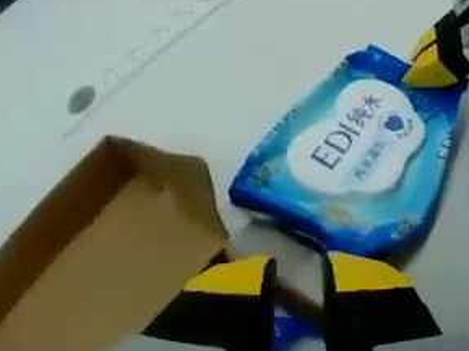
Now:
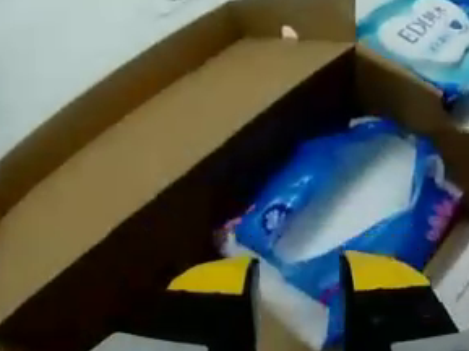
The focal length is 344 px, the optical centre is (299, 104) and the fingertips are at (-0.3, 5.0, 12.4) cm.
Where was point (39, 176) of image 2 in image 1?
out of view
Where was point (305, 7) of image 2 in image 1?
[170, 176]
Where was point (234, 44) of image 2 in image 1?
[126, 186]
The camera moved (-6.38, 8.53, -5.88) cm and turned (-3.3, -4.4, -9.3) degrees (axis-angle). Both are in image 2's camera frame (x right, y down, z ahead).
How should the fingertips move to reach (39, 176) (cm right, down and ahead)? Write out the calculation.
In image 1: out of view, so can't triangulate
Depth ≈ 22.8 cm
Right of the camera ≈ -22.3 cm
Down from the camera ≈ 6.2 cm
From the fingertips = (right, down, depth) - fingertips = (-22.3, 6.2, 22.8) - (-0.3, 5.0, 12.4) = (-22.0, 1.2, 10.4) cm
Between the fingers? no
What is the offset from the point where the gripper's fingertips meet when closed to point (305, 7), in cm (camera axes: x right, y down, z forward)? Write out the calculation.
In image 1: (170, 176)
Lens distortion: significant, but it mostly cancels in the depth
Corrected for the turn = (170, 176) rotated by (3.3, 4.4, 9.3) degrees = (192, 135)
Parallax in y = 135 - 7 = 128 px
Pixels from centre = 135 - 104 = 31 px
Depth = (focal length * move down - pixels from centre * move ahead) / parallax = (344 * 8.53 - 31 * (-5.88)) / 128 = (2934.32 - (-182.28)) / 128 = 3116.6 / 128 = 24.3 cm
Right of the camera ≈ 0.5 cm
Down from the camera ≈ -7.1 cm
From the fingertips = (right, down, depth) - fingertips = (0.5, -7.1, 24.3) - (-0.3, 5.0, 12.4) = (0.8, -12.1, 11.9) cm
Between the fingers? no
